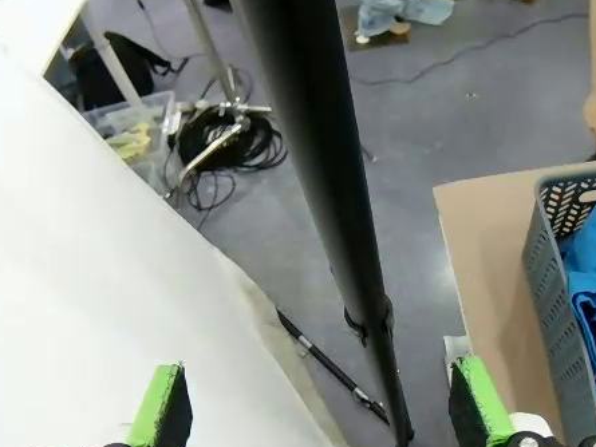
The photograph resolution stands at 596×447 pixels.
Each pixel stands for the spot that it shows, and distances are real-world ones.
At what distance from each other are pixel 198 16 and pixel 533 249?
125.6cm

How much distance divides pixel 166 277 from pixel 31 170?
36.8cm

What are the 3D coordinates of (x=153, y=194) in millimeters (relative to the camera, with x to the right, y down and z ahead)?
(-398, -80, 1296)

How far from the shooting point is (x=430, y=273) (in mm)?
1494

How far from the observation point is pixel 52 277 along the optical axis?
0.499m

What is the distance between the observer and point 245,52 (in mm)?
2229

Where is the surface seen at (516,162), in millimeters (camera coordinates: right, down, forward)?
(785, -226, 1628)

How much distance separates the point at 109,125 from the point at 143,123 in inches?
7.96

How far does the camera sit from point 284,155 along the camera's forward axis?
1.860m

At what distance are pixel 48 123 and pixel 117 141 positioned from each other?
1168mm

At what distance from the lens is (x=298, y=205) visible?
1.738 meters

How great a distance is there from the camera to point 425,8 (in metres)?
2.110

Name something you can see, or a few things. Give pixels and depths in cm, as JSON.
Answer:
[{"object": "filled basket", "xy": [561, 297], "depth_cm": 41.5}, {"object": "black pole", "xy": [308, 110], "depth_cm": 14.1}]

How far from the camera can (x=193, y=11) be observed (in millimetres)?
1374

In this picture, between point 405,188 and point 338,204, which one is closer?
point 338,204

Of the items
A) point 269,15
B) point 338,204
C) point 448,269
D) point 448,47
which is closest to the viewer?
point 269,15

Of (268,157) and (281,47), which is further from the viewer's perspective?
(268,157)

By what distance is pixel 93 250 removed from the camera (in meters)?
0.658
